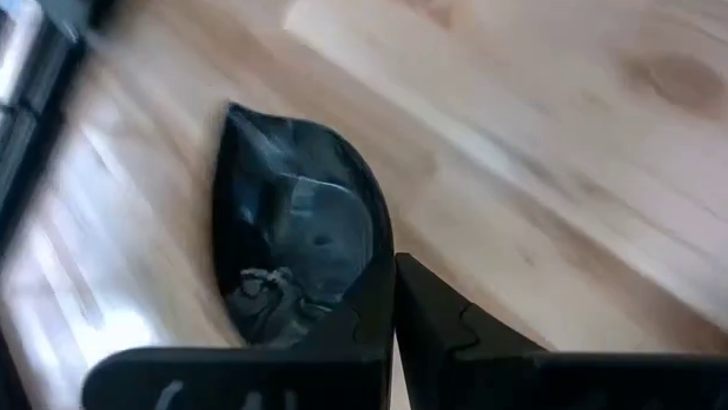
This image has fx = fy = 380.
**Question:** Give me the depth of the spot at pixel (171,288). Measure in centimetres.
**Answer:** Roughly 26.9 centimetres from the viewpoint.

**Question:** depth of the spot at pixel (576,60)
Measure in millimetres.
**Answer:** That's 159 millimetres.

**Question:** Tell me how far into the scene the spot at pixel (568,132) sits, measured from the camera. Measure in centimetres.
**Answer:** Its depth is about 15.8 centimetres.

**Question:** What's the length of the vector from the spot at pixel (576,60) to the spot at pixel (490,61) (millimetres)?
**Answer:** Approximately 36 millimetres.

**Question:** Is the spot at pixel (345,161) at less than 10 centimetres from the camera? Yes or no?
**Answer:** no

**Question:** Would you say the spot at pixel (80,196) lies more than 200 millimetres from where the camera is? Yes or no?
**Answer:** yes

